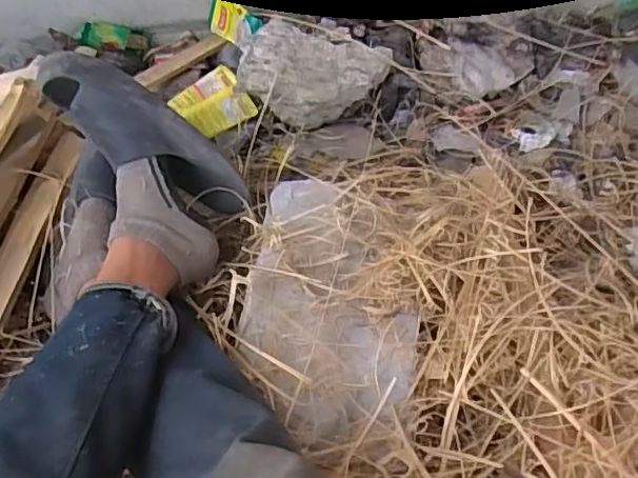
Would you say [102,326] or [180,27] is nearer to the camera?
[102,326]

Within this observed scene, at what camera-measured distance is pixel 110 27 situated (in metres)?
1.058

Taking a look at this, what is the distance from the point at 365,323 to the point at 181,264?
217mm

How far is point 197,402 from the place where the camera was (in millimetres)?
548

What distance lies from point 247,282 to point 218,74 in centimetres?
46.3

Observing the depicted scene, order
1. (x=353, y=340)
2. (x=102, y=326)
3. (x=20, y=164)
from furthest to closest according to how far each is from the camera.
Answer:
1. (x=20, y=164)
2. (x=353, y=340)
3. (x=102, y=326)

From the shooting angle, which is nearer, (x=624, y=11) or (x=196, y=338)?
(x=196, y=338)

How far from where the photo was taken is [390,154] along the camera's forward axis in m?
0.955

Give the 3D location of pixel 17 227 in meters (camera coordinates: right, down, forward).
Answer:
(-0.382, -0.014, 0.799)

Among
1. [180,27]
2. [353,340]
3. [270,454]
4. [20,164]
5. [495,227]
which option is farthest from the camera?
[180,27]

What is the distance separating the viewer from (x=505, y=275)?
0.715 m

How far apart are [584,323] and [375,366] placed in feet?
0.810

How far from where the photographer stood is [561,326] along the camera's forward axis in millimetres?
673

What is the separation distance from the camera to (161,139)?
72.0 cm

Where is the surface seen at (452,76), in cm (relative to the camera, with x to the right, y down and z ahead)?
(22.0, -26.8, 104.0)

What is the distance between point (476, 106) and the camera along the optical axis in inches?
40.98

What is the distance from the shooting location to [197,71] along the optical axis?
1.053 meters

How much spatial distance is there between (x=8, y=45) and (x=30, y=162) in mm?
327

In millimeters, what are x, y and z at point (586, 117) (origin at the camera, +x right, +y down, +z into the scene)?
(440, -200, 1036)

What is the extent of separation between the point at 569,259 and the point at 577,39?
1.804 feet

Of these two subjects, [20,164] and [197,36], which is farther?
[197,36]

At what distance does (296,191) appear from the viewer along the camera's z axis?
80.3cm

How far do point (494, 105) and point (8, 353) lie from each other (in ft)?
2.632
